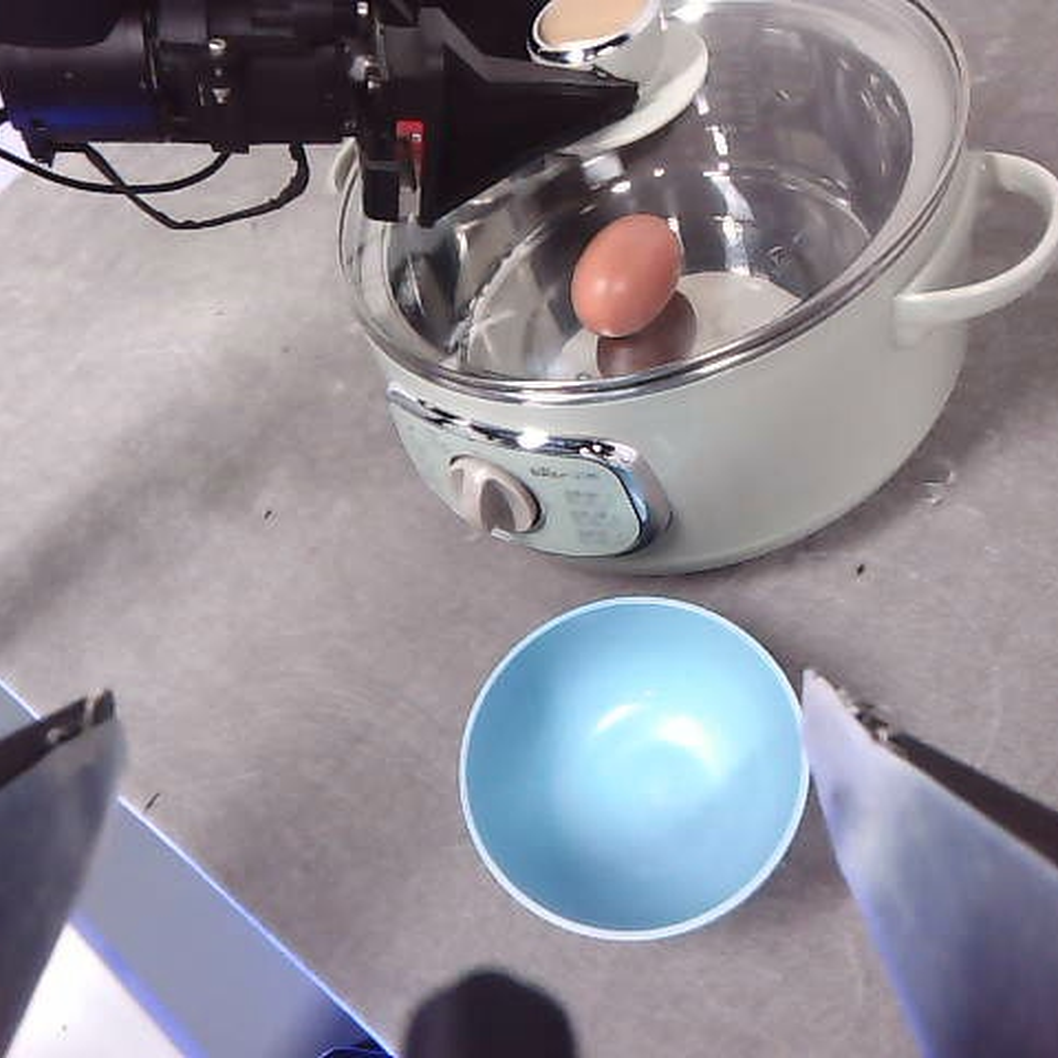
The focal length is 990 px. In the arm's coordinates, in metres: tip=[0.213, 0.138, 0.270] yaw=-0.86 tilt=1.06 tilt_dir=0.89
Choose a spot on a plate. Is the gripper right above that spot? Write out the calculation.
Plate: at (633, 761)
Where the gripper would land: below the picture
Gap right in the picture ~ -0.007 m
Gap up in the picture ~ 0.102 m
Picture right, in the arm's axes = (cos(yaw), sin(yaw)) = (cos(-0.86), sin(-0.86)) = (0.652, -0.758)
Picture up, in the arm's axes = (-sin(yaw), cos(yaw)) = (0.758, 0.652)
Move = gap right * picture right + gap up * picture up = -0.007 * (0.652, -0.758) + 0.102 * (0.758, 0.652) = (0.073, 0.072) m
Target = tip + move = (0.213, 0.138) + (0.073, 0.072) = (0.286, 0.210) m
Distance to move = sqrt(0.073**2 + 0.072**2) = 0.103 m
Lined up (within 0.02 m)? 0.103 >= 0.02, so no
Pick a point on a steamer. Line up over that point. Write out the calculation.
Steamer: at (787, 463)
Where the gripper would land: below the picture
Gap right in the picture ~ 0.066 m
Gap up in the picture ~ 0.174 m
Picture right, in the arm's axes = (cos(yaw), sin(yaw)) = (cos(-0.86), sin(-0.86)) = (0.652, -0.758)
Picture up, in the arm's axes = (-sin(yaw), cos(yaw)) = (0.758, 0.652)
Move = gap right * picture right + gap up * picture up = 0.066 * (0.652, -0.758) + 0.174 * (0.758, 0.652) = (0.175, 0.063) m
Target = tip + move = (0.213, 0.138) + (0.175, 0.063) = (0.388, 0.201) m
Distance to move = sqrt(0.175**2 + 0.063**2) = 0.186 m
Lined up before the move (within 0.02 m)? 0.186 >= 0.02, so no
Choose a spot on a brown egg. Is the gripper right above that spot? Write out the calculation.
Brown egg: at (627, 274)
Where the gripper would land: below the picture
Gap right in the picture ~ 0.020 m
Gap up in the picture ~ 0.281 m
Picture right, in the arm's axes = (cos(yaw), sin(yaw)) = (cos(-0.86), sin(-0.86)) = (0.652, -0.758)
Picture up, in the arm's axes = (-sin(yaw), cos(yaw)) = (0.758, 0.652)
Move = gap right * picture right + gap up * picture up = 0.020 * (0.652, -0.758) + 0.281 * (0.758, 0.652) = (0.226, 0.168) m
Target = tip + move = (0.213, 0.138) + (0.226, 0.168) = (0.439, 0.306) m
Distance to move = sqrt(0.226**2 + 0.168**2) = 0.282 m
Lined up (within 0.02 m)? 0.282 >= 0.02, so no
